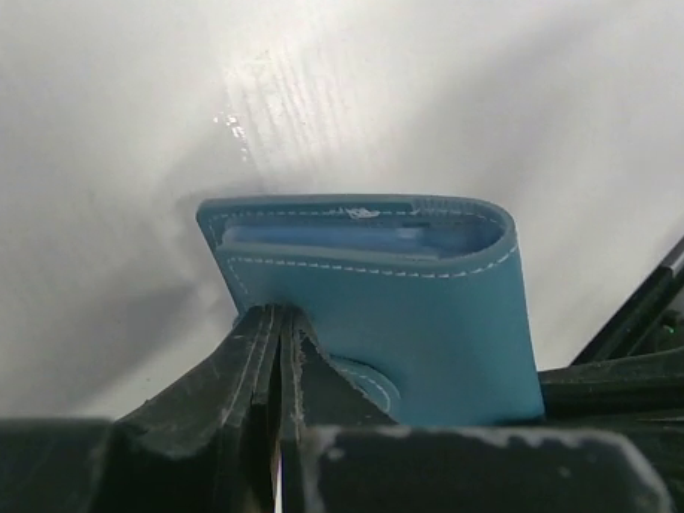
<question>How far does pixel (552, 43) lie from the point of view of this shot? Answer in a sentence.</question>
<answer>The distance between the lens and pixel (552, 43) is 26.7 cm.</answer>
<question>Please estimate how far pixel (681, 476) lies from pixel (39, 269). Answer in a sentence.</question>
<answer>Pixel (681, 476) and pixel (39, 269) are 15.3 cm apart.</answer>
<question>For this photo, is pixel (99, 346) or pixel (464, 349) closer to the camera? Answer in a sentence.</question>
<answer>Of pixel (464, 349) and pixel (99, 346), the one nearer the lens is pixel (464, 349).</answer>
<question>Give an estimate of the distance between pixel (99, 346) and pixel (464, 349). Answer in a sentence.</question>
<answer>distance from pixel (99, 346) to pixel (464, 349) is roughly 9.5 cm</answer>
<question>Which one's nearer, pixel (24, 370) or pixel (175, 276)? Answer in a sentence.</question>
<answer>Of pixel (175, 276) and pixel (24, 370), the one nearer the lens is pixel (24, 370).</answer>
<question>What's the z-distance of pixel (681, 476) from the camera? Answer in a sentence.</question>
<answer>The distance from the camera to pixel (681, 476) comes out to 12.9 cm.</answer>
